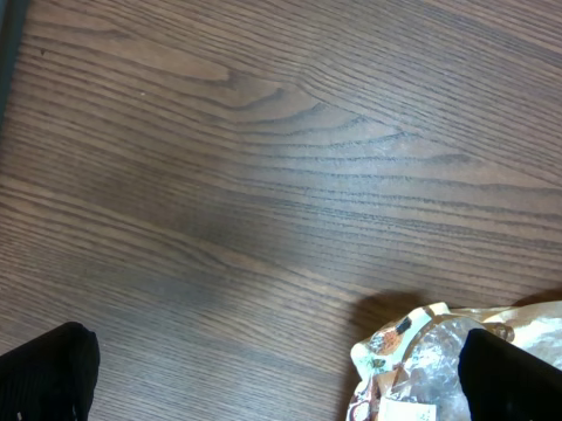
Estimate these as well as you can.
distance from camera to the surface at (504, 378)? Tell me briefly. It's about 7.9 centimetres away.
The surface at (362, 39) — depth? Tell me briefly. Close to 27.1 centimetres.
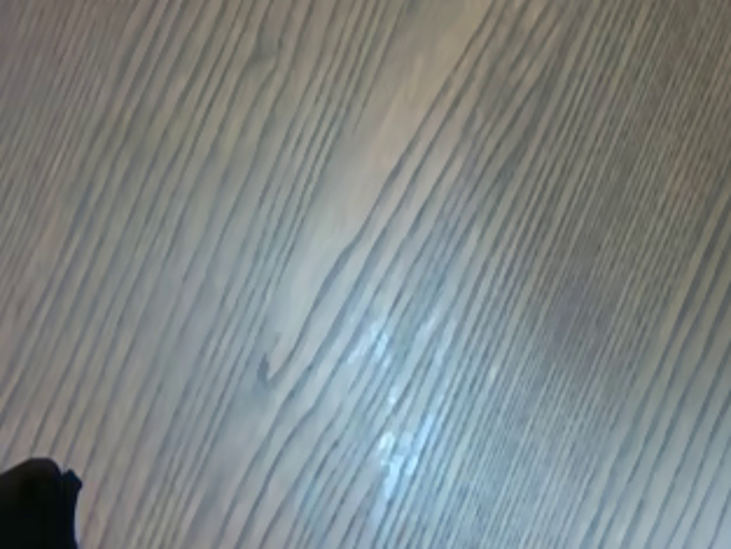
distance from camera to the surface at (395, 17)? Tell me briefly. It's about 35.2 centimetres away.
The surface at (655, 10) — depth? Tell me briefly. Close to 32.6 centimetres.
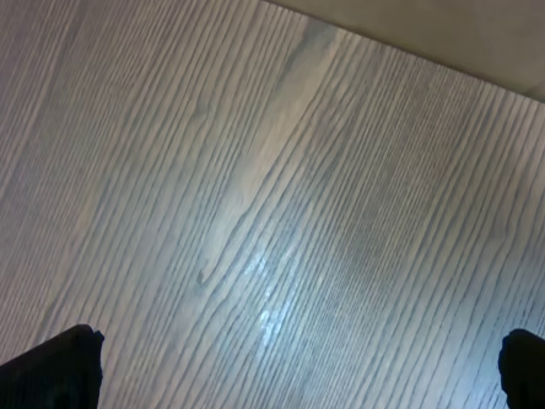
distance from camera to the surface at (205, 345)? Tell me briefly. It's about 35.9 centimetres away.
The surface at (28, 403) — depth? Tell me briefly. Close to 7.5 centimetres.
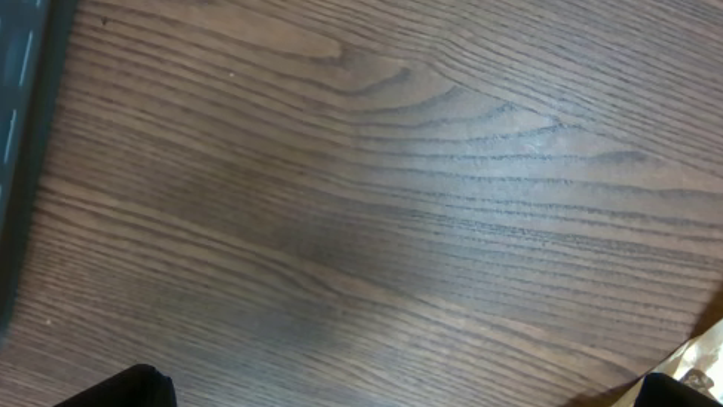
distance from camera to the surface at (110, 257)? Tell me briefly. It's about 28.9 centimetres away.
The surface at (441, 220) — depth? Tell me briefly. Close to 28.0 centimetres.
